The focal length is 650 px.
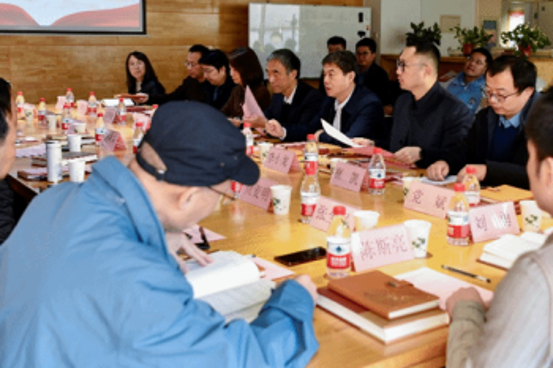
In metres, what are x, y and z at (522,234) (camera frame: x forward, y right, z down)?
(2.13, 0.81, 0.17)

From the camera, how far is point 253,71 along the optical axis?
538 centimetres

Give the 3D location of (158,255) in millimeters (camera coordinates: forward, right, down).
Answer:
(1224, -218, 130)

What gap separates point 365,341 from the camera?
1483 mm

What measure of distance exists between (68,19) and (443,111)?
16.2 ft

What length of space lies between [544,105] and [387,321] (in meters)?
0.59

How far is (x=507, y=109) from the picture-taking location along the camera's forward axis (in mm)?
3109

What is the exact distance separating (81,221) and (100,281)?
125 millimetres

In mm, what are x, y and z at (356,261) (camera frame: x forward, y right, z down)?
(1874, 231, 220)

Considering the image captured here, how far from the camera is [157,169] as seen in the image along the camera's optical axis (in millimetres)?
1280

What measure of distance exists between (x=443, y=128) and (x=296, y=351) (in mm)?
2565

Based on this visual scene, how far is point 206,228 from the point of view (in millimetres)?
2351

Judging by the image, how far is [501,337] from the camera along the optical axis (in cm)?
116

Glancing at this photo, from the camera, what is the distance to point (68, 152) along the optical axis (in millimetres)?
3864

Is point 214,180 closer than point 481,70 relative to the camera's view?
Yes

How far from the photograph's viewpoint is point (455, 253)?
6.69ft

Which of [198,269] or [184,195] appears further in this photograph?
[198,269]

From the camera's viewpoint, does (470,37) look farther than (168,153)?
Yes

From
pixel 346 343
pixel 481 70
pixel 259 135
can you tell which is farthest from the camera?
pixel 481 70

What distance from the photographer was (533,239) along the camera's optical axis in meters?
2.03

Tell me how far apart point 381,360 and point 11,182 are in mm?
2523

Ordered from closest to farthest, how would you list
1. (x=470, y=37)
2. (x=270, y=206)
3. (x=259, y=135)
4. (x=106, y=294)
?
(x=106, y=294), (x=270, y=206), (x=259, y=135), (x=470, y=37)

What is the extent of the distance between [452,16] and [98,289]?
9.46 meters
